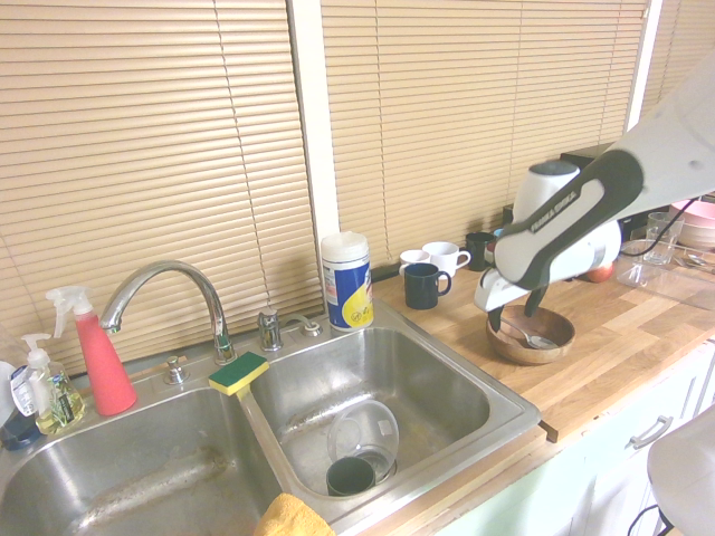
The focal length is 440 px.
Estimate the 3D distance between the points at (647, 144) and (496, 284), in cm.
34.5
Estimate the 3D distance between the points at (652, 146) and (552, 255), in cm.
16.4
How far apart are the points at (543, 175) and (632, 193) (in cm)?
20.7
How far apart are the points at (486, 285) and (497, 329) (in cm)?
14.4
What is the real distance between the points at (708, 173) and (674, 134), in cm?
4.9
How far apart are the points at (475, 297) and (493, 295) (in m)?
0.04
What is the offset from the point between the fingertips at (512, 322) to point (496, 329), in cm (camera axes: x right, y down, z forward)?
-4.1, 1.2, -3.0
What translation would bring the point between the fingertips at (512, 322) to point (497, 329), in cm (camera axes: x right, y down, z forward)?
-4.0, 1.1, -3.3
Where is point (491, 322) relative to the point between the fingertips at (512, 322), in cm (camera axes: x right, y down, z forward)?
-5.0, -0.3, -2.4
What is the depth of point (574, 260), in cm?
60.0
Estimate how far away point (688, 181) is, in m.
0.43
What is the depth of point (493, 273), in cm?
75.3
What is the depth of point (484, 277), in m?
0.75
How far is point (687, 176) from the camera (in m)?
0.43
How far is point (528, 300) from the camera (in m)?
0.89
